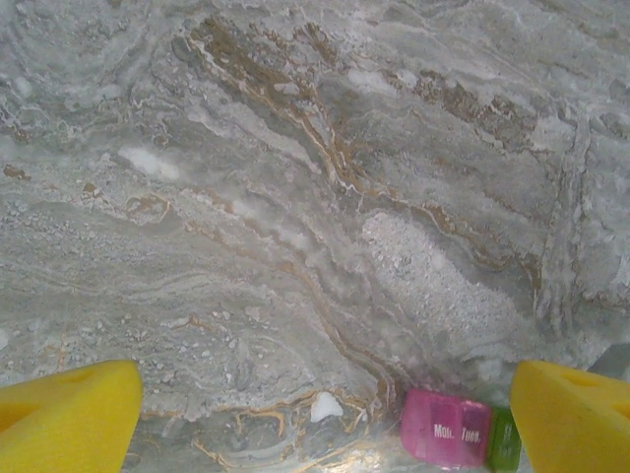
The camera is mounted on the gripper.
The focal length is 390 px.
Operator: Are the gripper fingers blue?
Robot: No, they're yellow.
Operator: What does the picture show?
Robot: A grey marble-patterned surface with brown veins, seen between two yellow gripper fingers, with a pink and green plastic pill organizer near the bottom edge.
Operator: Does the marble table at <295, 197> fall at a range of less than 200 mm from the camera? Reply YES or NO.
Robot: NO
